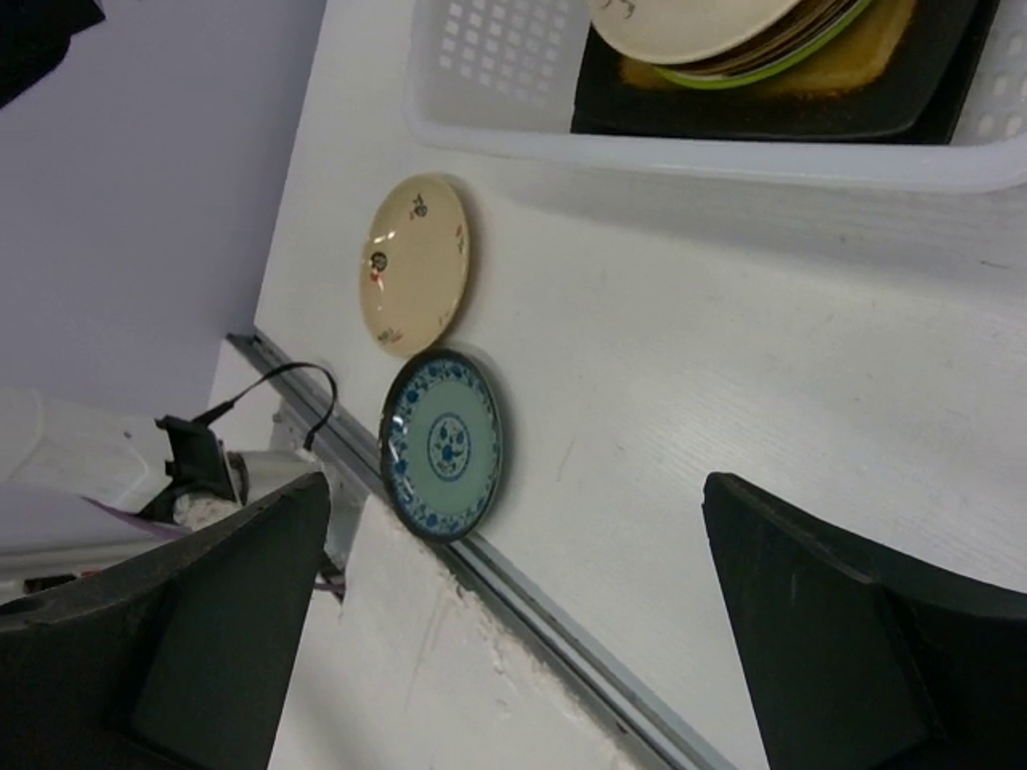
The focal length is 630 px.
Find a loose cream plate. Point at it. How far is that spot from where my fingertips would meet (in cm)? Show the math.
Where the fingertips would meet: at (513, 488), depth ~ 14.9 cm
Loose cream plate: at (419, 262), depth ~ 53.1 cm
Ahead = object depth - fingertip depth = 53.1 - 14.9 = 38.2 cm
Right of the fingertips ~ -8.4 cm
Down from the fingertips ~ -13.0 cm
Distance = sqrt(ahead**2 + right**2 + down**2) = sqrt(38.2**2 + (-8.4)**2 + (-13.0)**2) = 41.2 cm
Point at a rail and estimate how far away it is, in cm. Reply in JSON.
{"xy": [541, 605], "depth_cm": 42.2}
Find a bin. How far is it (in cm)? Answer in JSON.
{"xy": [642, 148], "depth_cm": 25.9}
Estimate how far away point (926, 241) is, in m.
0.27
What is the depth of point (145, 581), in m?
0.08
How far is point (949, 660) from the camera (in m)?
0.06
